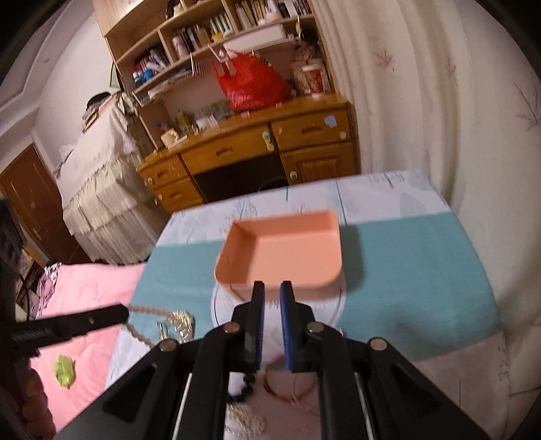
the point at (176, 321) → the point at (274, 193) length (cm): 33
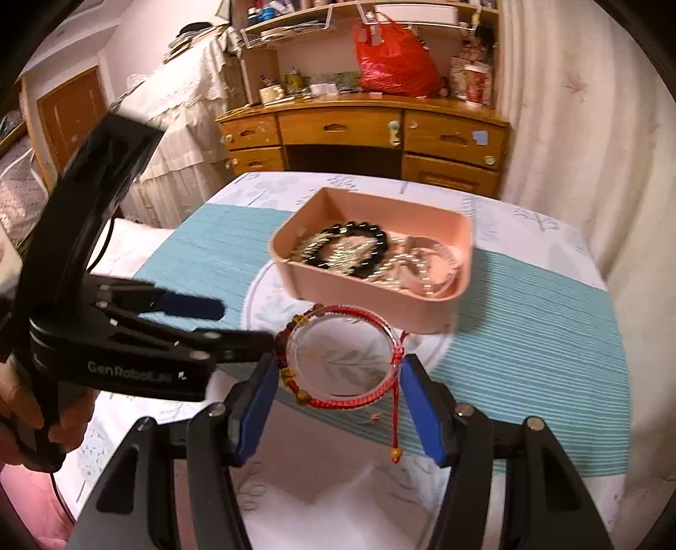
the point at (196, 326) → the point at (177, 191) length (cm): 142
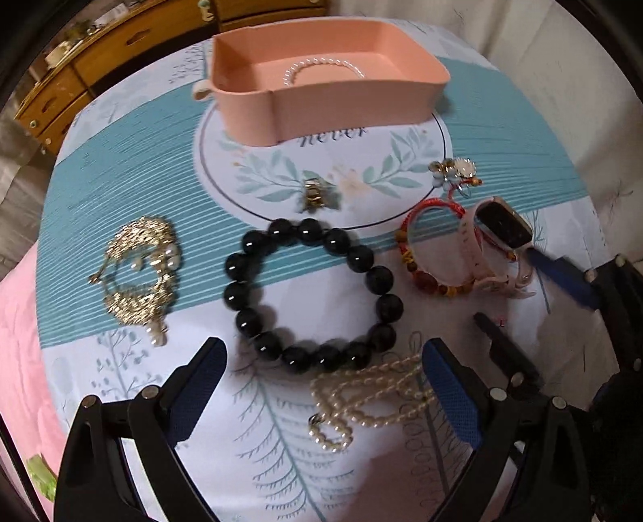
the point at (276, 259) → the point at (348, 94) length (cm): 11
